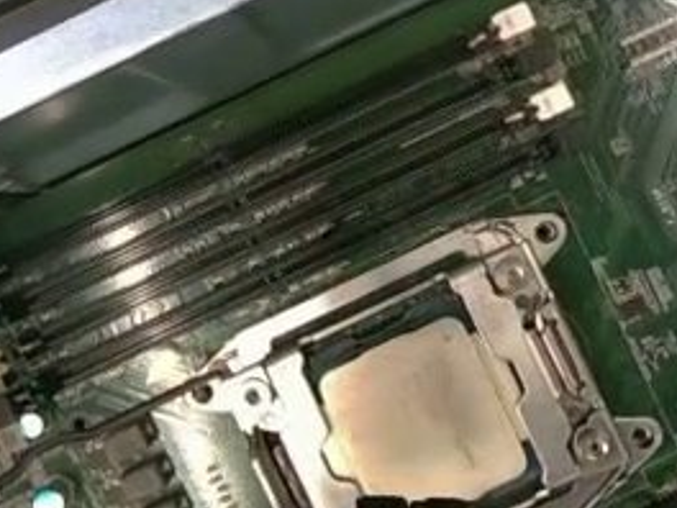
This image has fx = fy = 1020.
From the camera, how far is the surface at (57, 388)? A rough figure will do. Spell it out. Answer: Two hundred fifty-eight millimetres
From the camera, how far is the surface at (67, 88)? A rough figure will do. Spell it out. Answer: One hundred five millimetres
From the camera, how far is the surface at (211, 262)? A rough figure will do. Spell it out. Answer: Two hundred fifty-four millimetres
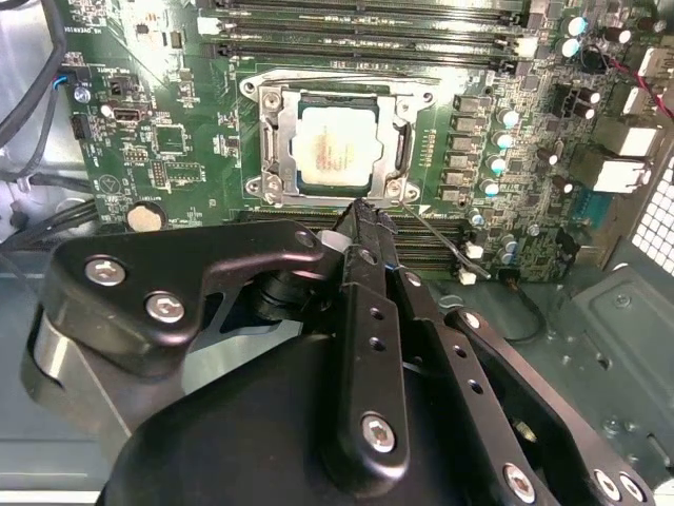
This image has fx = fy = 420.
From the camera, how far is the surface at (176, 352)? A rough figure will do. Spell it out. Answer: Sixty-eight millimetres
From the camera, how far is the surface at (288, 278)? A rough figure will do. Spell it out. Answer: One hundred five millimetres
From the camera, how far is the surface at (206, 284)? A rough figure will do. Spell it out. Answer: Eighty-two millimetres
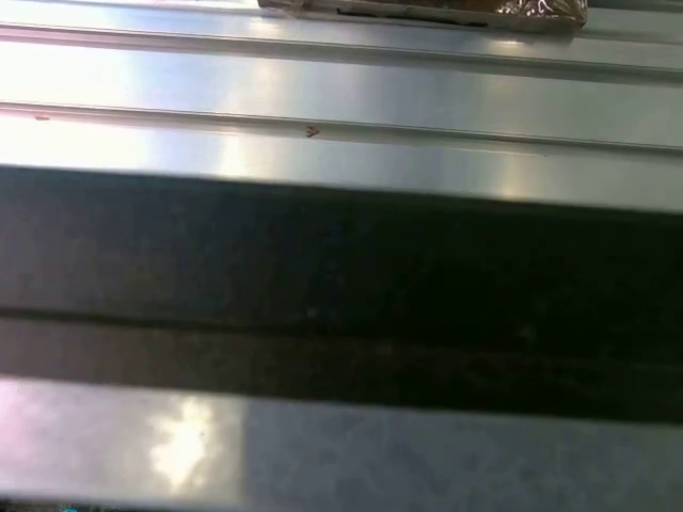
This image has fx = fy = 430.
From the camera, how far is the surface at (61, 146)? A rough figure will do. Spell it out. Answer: Two hundred two millimetres
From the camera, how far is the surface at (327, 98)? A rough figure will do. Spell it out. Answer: Two hundred seven millimetres
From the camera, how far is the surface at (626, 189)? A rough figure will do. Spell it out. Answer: Two hundred four millimetres
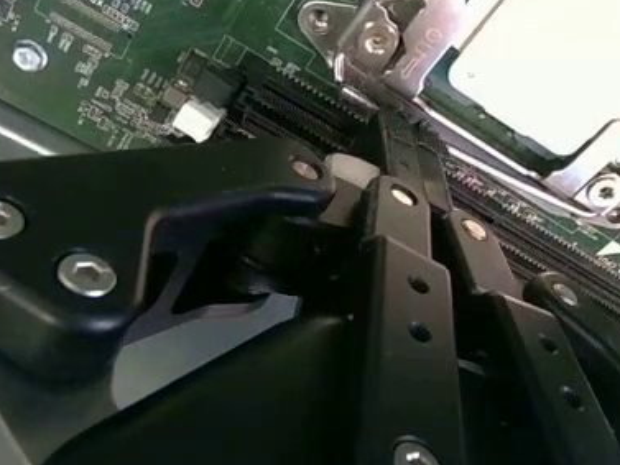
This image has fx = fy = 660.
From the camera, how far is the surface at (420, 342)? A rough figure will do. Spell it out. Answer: Eighty-one millimetres
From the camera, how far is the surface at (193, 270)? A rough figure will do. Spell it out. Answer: One hundred six millimetres
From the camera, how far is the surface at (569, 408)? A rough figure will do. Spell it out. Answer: Eighty-one millimetres
